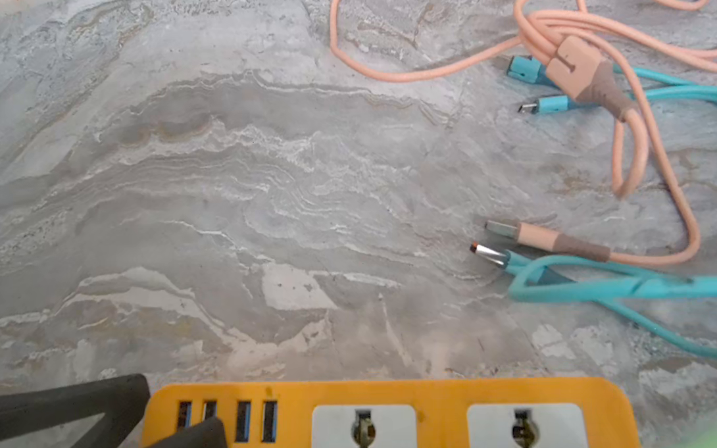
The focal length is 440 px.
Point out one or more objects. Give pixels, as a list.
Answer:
- orange power strip [437,396]

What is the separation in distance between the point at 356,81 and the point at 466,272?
115 mm

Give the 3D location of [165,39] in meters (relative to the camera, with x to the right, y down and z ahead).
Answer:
(-0.117, -0.102, 0.272)

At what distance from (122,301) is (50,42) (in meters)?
0.178

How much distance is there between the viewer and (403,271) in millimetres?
200

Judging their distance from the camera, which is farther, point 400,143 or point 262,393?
point 400,143

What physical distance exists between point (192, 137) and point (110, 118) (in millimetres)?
53

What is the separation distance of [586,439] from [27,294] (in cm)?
24.3

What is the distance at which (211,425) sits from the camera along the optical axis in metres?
0.129

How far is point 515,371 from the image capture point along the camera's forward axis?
179 mm

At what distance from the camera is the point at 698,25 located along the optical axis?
0.243m

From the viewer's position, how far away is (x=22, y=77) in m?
0.269

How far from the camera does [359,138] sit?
9.13 inches

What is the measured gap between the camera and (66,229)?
223 millimetres

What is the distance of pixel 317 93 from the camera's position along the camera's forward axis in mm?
246

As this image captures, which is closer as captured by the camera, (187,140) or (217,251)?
(217,251)

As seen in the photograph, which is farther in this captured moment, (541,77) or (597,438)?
(541,77)

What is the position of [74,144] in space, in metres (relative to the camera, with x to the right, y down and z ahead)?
(-0.159, -0.041, 0.246)
